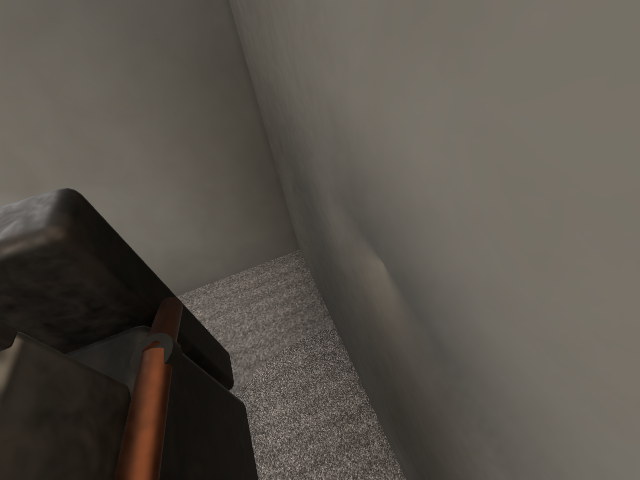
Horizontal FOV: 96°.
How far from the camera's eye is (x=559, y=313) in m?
0.31

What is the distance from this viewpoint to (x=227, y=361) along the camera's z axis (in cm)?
159.4

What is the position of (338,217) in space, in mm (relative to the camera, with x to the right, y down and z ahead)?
(69, -84, 1088)

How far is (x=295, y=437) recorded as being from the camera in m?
2.12

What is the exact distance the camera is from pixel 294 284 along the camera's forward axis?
9.986ft

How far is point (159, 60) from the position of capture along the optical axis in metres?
1.78

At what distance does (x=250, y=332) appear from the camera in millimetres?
2738

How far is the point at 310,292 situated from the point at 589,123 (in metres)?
2.81

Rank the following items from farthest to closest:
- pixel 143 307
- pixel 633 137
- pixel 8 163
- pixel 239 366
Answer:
pixel 239 366 → pixel 8 163 → pixel 143 307 → pixel 633 137

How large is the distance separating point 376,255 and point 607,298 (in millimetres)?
575

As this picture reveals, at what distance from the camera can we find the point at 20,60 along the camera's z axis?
1.57 meters

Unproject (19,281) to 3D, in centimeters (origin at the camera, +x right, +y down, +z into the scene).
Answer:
(-75.4, 10.4, 72.7)

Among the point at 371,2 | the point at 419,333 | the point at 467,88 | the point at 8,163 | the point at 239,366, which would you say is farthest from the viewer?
the point at 239,366

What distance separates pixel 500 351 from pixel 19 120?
102.24 inches

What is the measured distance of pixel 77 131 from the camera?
73.65 inches

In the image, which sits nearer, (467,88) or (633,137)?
(633,137)

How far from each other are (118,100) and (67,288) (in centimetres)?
158.0

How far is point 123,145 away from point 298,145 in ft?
4.83

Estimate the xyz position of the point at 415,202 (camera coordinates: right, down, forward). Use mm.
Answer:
(171, -67, 518)

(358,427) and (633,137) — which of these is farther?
(358,427)

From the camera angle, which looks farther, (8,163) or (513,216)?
(8,163)

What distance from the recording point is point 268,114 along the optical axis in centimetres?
185.8

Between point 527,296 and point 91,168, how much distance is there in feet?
8.45
